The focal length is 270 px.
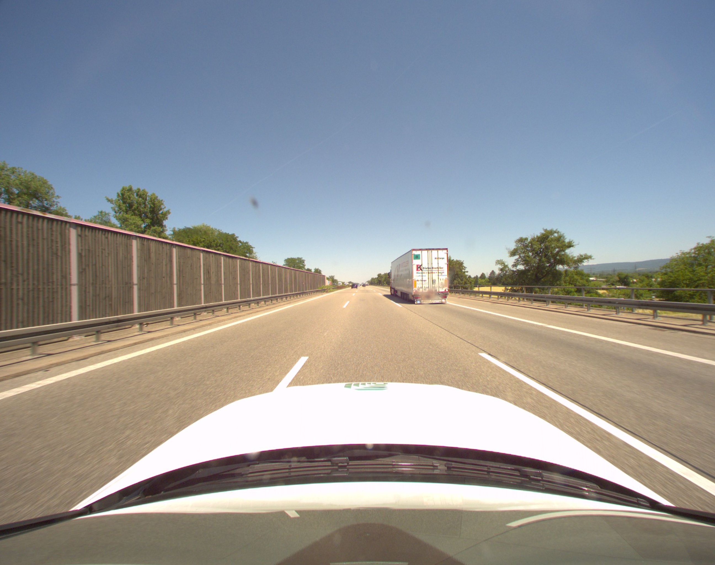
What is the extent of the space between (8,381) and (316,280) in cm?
4302

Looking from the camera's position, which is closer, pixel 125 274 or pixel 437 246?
pixel 125 274

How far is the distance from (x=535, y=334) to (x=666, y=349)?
2.43 metres

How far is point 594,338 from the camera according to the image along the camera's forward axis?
23.3ft

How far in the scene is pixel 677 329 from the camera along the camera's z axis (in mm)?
7839

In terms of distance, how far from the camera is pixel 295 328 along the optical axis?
30.8 feet

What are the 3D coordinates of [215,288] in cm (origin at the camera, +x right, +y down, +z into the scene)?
(-812, 44, 1474)

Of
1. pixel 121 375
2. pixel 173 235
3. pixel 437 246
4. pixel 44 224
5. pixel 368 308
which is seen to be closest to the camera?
pixel 121 375

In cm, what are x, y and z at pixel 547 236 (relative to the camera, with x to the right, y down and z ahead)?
(3644, -871, 5269)

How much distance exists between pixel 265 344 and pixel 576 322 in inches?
412

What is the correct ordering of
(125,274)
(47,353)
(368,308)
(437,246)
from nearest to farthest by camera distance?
(47,353) < (125,274) < (368,308) < (437,246)

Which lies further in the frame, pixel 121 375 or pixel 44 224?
pixel 44 224

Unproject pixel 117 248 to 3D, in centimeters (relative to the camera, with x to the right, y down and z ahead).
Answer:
(-816, -106, 889)

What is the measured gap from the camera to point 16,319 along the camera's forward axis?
6.27 m

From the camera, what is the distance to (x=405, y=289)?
74.4ft

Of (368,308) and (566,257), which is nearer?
(368,308)

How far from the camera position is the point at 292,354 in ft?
19.3

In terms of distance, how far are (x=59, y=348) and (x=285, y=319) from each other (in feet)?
22.0

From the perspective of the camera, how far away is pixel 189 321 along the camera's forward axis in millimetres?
10954

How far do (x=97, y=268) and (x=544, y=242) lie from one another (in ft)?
217

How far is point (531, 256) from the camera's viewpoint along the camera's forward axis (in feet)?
172

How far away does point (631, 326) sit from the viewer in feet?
27.8

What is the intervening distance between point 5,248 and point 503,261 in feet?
216
